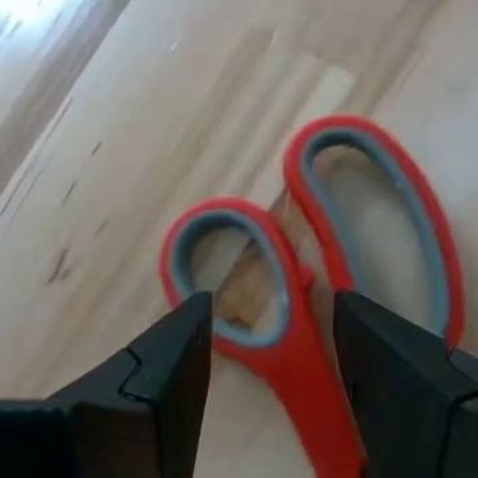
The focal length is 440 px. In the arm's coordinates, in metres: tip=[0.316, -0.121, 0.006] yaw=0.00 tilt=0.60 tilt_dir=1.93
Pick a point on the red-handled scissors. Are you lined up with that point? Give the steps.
Red-handled scissors: pixel (281, 353)
Going straight down, the gripper lands at: (288, 315)
Error right in the image ≈ -0.003 m
Error up in the image ≈ -0.010 m
Image right, in the arm's axes = (cos(yaw), sin(yaw)) = (cos(0.00), sin(0.00)) = (1.000, 0.000)
Image up, in the arm's axes = (-sin(yaw), cos(yaw)) = (0.000, 1.000)
Move = error right × image right + error up × image up = -0.003 × (1.000, 0.000) + (-0.010) × (0.000, 1.000) = (-0.003, -0.010) m
Goal = tip + move = (0.316, -0.121) + (-0.003, -0.010) = (0.313, -0.131) m
Distance to move = √((-0.003)² + (-0.010)²) = 0.010 m
Lined up (within 0.02 m)? 0.010 < 0.02, so yes
